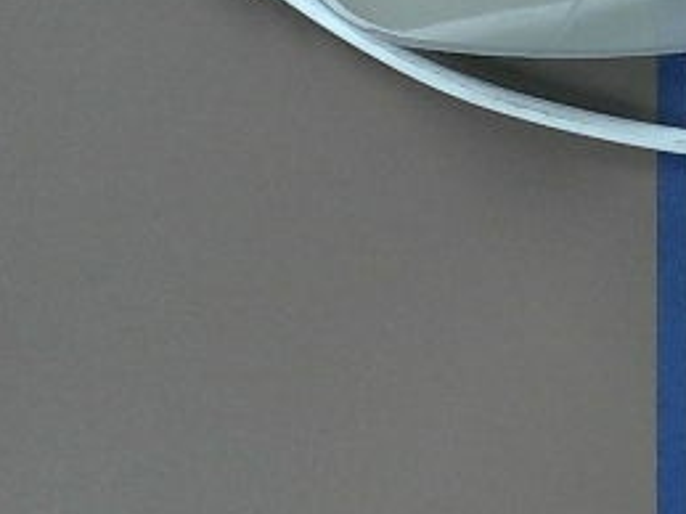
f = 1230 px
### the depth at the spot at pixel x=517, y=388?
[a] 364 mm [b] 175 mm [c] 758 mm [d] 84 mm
a

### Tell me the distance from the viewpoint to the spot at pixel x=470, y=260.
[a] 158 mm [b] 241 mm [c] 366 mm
c

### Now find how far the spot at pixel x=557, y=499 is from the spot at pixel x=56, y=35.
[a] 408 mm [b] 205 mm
b

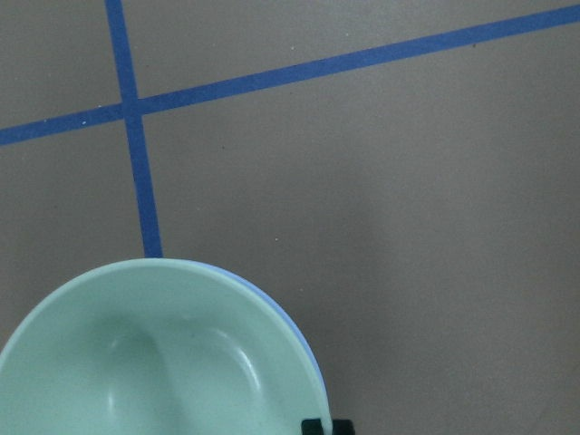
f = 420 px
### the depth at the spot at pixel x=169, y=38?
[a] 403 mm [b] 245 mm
b

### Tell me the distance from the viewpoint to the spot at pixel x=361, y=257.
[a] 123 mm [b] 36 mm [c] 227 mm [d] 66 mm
c

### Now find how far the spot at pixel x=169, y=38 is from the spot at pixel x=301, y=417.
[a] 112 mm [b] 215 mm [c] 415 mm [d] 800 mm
b

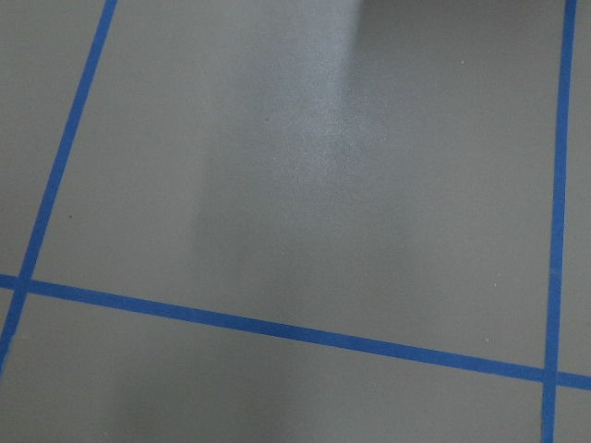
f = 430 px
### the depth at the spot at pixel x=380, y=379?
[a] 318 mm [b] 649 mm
a

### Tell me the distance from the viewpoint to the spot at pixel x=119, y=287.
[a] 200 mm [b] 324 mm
b

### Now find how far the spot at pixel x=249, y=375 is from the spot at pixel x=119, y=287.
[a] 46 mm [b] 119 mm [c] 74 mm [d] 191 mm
b

